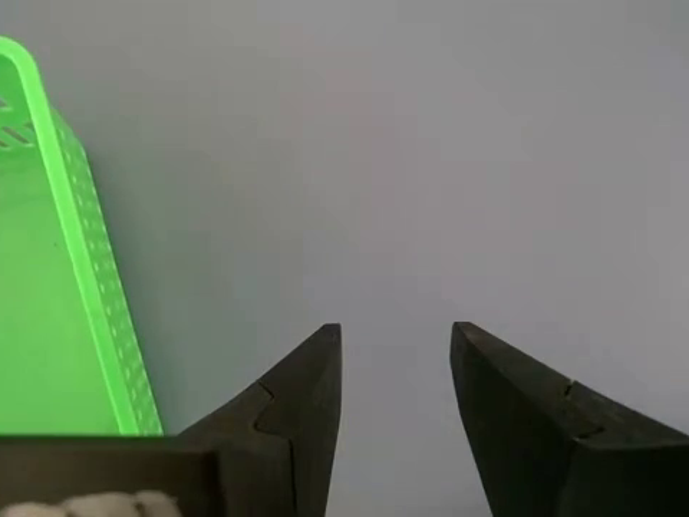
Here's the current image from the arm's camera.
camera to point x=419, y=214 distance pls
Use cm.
approx. 18.6 centimeters

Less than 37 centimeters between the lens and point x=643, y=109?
yes

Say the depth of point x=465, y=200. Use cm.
approx. 18.9 centimeters

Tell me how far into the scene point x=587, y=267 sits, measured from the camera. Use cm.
approx. 19.8 centimeters

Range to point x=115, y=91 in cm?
approx. 16.7 centimeters

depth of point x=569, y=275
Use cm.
approx. 19.7 centimeters

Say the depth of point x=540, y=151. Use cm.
approx. 19.5 centimeters

